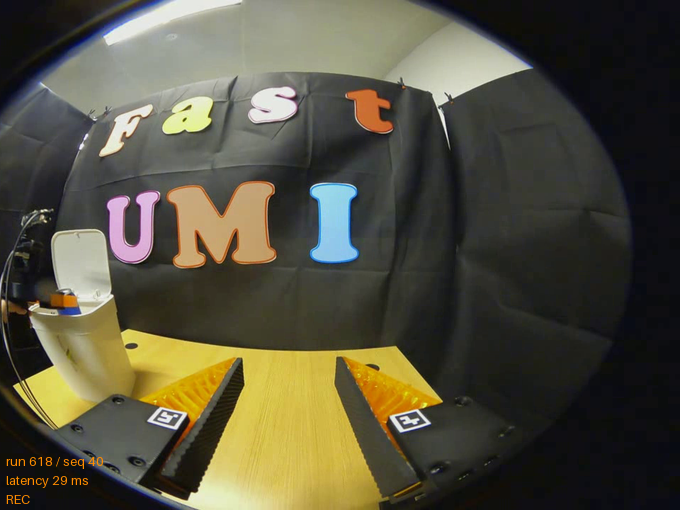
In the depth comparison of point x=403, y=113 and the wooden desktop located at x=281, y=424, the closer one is the wooden desktop located at x=281, y=424.
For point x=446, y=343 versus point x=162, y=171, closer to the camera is point x=162, y=171.
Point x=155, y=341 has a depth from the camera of 60.3 cm.
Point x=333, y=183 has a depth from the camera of 73.2 cm.
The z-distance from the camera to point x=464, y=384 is 67.6 cm.
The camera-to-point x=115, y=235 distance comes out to 58.8 cm.
